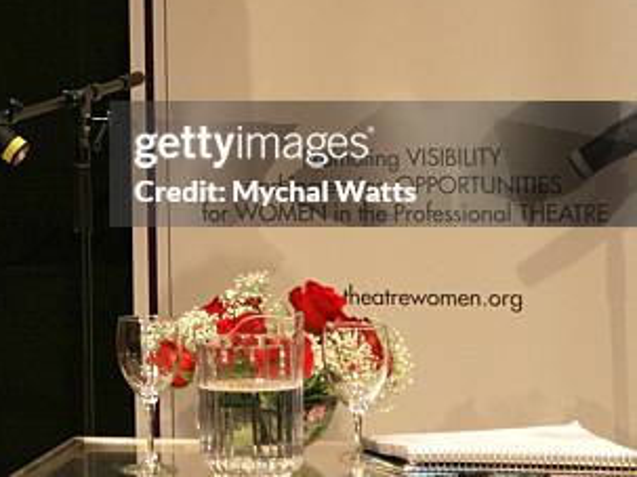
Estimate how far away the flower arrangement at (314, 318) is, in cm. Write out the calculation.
Edges: (189, 309), (394, 396)
Physical size ≈ 31.4 cm
Size in pixels = √((394 - 189)² + (396 - 309)²) = 223 px
Focal length ≈ 3680 px
Depth = focal length · physical size / size in pixels = 3680 · 31.4 / 223 = 518.2 cm
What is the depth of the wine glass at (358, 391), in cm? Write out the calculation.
Edges: (334, 321), (362, 476)
Physical size ≈ 21.6 cm
Size in pixels = √((362 - 334)² + (476 - 321)²) = 158 px
Depth = focal length · physical size / size in pixels = 3680 · 21.6 / 158 = 503.1 cm
